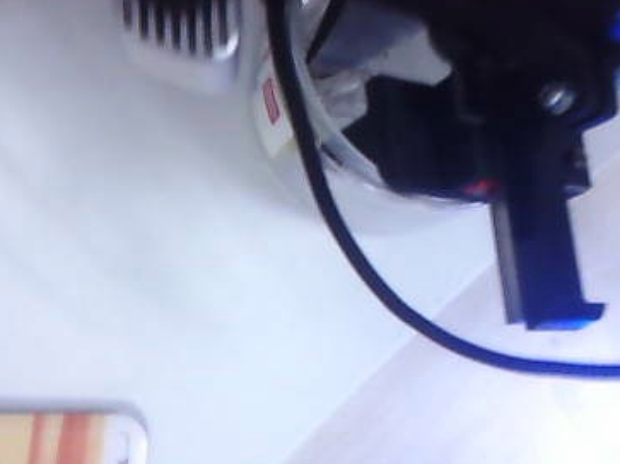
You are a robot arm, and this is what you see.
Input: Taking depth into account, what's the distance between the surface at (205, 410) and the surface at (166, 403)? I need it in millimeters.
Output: The distance is about 13 mm.
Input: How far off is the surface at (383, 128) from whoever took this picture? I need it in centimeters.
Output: Looks like 18.3 cm.
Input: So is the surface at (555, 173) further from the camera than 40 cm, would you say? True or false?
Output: false
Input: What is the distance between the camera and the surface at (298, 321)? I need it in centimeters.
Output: The surface at (298, 321) sits about 27.6 cm away.
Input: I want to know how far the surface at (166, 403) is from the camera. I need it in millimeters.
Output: Depth: 261 mm.
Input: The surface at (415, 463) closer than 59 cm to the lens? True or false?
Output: true
